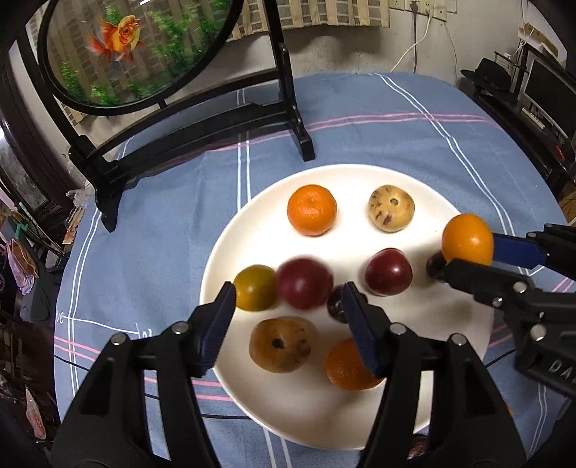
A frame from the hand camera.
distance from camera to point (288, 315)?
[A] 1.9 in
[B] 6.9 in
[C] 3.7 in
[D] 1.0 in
[B]
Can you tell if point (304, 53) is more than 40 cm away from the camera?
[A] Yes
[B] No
[A]
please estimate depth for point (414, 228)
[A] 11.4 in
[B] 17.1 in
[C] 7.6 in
[C]
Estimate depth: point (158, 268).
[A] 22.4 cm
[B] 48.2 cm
[A]
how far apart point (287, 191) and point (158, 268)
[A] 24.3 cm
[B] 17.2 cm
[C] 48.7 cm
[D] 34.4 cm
[B]
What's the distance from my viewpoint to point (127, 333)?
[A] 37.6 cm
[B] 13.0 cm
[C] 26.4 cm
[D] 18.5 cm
[D]
